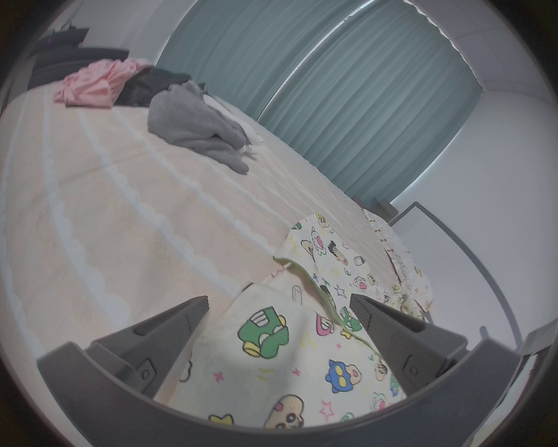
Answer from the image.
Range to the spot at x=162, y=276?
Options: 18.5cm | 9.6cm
9.6cm
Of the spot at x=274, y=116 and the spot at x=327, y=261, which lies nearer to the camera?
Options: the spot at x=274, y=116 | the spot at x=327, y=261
the spot at x=327, y=261
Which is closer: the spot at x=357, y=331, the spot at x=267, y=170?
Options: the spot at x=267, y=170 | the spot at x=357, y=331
the spot at x=357, y=331
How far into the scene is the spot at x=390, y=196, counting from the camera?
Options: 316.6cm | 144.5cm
144.5cm
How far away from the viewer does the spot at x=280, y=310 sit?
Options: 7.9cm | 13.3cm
13.3cm
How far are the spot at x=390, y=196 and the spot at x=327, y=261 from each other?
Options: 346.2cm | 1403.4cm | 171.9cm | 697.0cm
171.9cm
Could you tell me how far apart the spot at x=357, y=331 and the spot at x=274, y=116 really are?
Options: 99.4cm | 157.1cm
157.1cm
